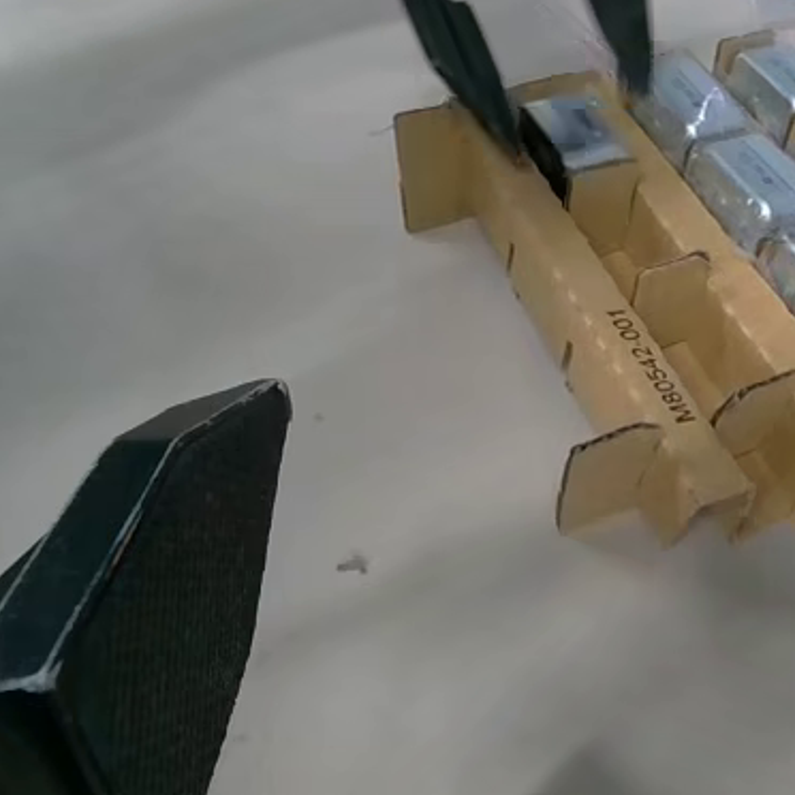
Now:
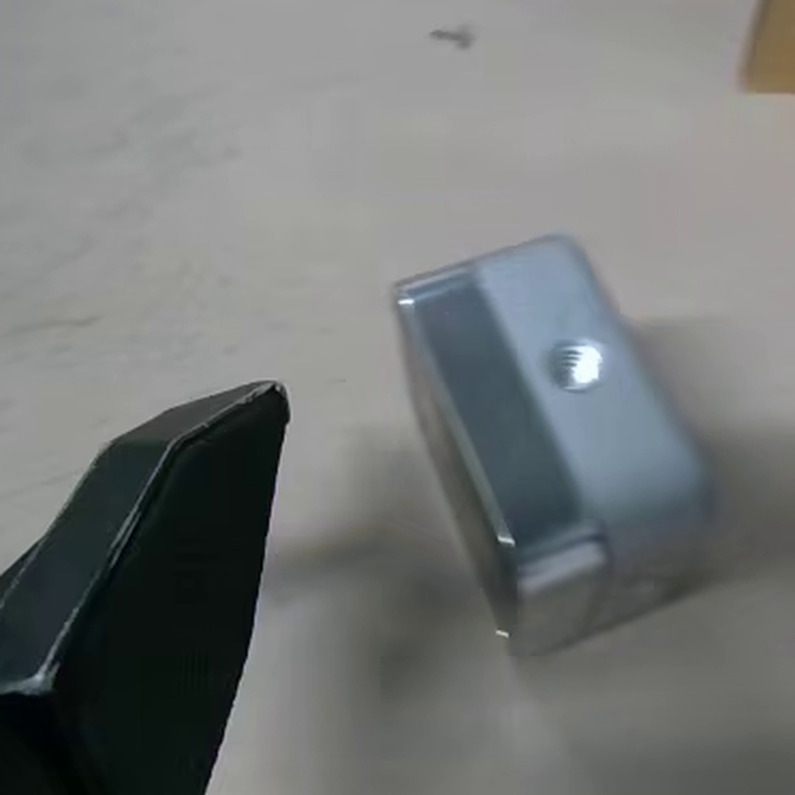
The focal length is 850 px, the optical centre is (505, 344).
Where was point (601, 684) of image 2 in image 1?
out of view
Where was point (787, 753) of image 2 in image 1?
out of view
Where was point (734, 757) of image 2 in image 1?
out of view
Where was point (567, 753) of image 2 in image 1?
out of view
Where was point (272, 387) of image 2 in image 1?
on the gripper
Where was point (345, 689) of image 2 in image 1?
out of view
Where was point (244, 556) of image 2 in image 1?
on the gripper
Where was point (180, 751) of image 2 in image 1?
on the gripper
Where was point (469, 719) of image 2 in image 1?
out of view
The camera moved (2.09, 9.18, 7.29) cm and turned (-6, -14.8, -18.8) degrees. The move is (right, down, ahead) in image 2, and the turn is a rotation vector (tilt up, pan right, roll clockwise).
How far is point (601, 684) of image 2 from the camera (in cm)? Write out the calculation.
Same point in image 1: out of view, so can't triangulate
Depth ≈ 11.0 cm
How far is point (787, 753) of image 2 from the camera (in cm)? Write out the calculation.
Same point in image 1: out of view, so can't triangulate
Depth ≈ 9.9 cm
